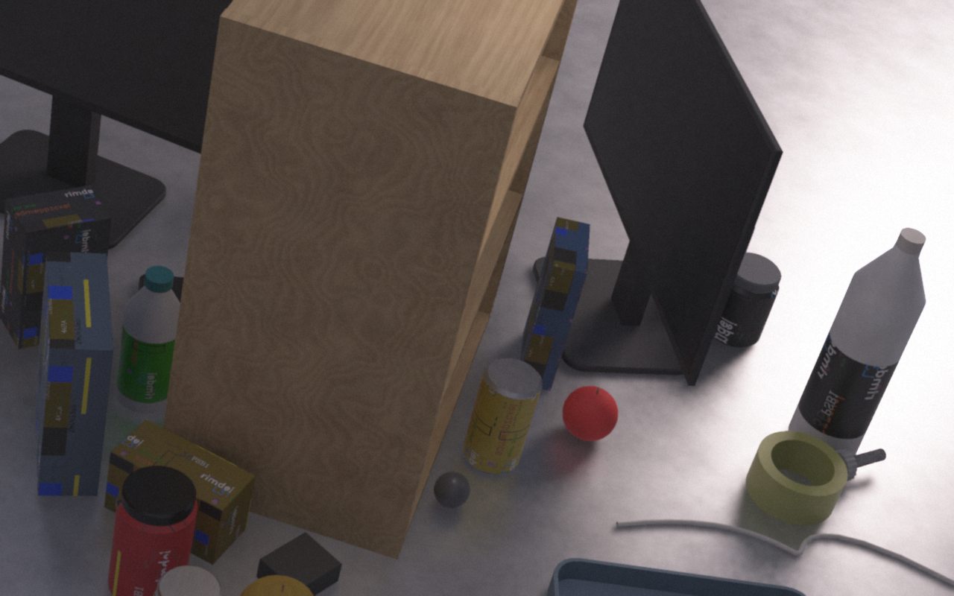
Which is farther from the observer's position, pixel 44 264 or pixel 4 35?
pixel 4 35

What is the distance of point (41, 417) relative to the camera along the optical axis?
1.798 m

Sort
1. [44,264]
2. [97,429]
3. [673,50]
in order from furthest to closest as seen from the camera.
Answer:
[673,50], [44,264], [97,429]

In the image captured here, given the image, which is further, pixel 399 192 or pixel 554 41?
pixel 554 41

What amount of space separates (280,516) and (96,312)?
29.3 cm

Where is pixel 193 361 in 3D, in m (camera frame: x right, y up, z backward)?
(-0.282, -0.063, -1.761)

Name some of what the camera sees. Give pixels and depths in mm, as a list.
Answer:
- can (501, 416): 1928 mm

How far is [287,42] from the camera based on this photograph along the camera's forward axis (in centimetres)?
152.8

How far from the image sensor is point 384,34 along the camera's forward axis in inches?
61.58

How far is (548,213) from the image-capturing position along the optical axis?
241.5 cm

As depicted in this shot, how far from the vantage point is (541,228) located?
238.3 centimetres

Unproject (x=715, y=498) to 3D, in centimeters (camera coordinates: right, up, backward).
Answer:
(27.3, -23.0, -203.2)

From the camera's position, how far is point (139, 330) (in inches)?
73.85

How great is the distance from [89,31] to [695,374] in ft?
2.651

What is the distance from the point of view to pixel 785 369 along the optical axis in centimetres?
225.1

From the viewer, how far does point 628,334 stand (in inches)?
87.56

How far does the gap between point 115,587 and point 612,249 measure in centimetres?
91.6

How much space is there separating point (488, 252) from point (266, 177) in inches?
16.43
